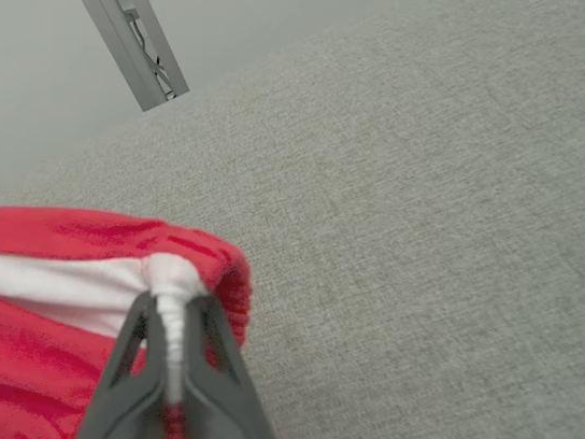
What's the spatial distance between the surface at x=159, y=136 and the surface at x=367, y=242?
178 millimetres
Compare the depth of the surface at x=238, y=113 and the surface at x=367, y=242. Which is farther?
the surface at x=238, y=113
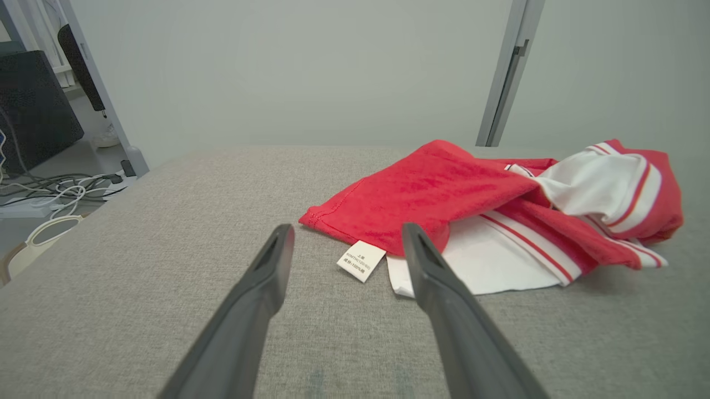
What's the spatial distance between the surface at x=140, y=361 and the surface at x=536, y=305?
258 millimetres
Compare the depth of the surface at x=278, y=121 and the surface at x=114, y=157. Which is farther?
the surface at x=114, y=157
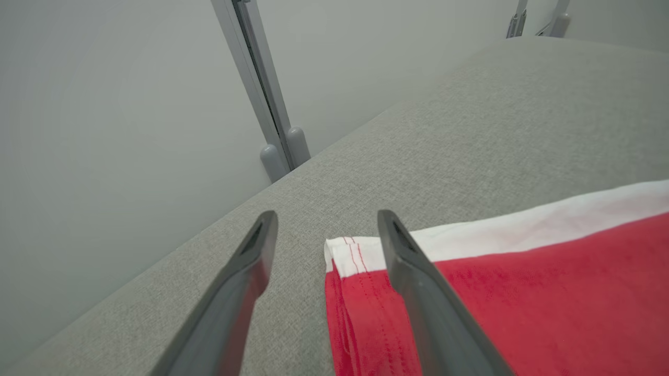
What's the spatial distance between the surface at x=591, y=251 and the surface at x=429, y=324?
128 millimetres
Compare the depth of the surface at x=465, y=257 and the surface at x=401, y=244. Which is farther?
the surface at x=465, y=257
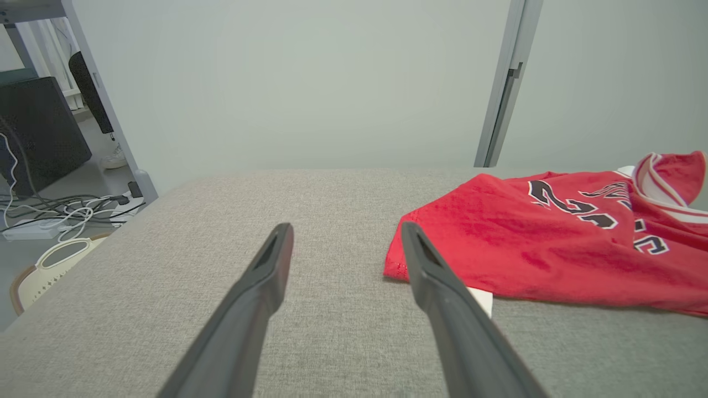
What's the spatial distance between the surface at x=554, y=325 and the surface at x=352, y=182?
289 millimetres
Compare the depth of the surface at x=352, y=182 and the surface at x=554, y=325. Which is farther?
the surface at x=352, y=182
